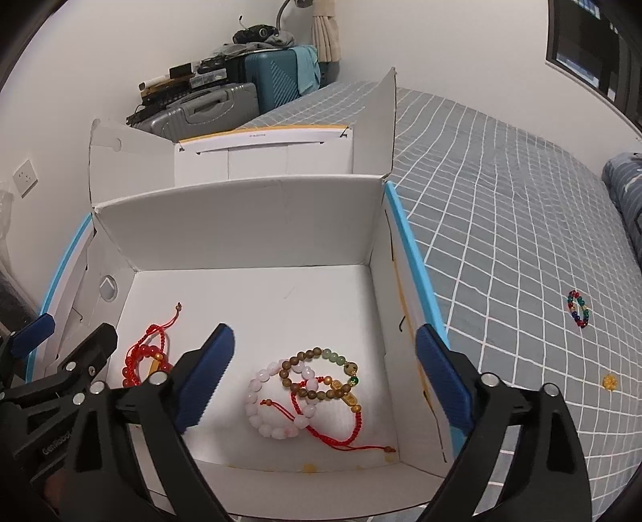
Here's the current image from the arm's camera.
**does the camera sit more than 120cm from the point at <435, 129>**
No

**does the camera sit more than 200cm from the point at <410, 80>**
No

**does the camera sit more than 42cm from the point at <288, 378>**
No

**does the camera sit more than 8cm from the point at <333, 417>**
Yes

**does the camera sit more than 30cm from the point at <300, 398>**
No

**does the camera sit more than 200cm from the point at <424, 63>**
No

